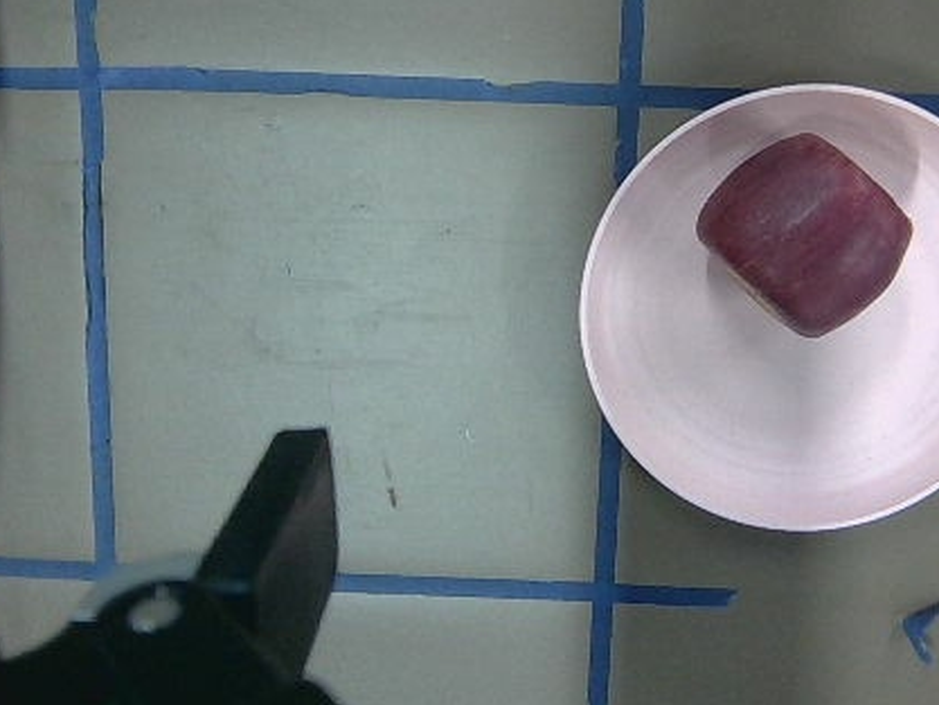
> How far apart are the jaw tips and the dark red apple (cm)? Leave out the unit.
25.6
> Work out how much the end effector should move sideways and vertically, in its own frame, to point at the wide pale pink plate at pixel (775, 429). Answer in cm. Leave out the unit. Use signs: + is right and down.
7.9, 13.3
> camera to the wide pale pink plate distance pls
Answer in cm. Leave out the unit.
48.8
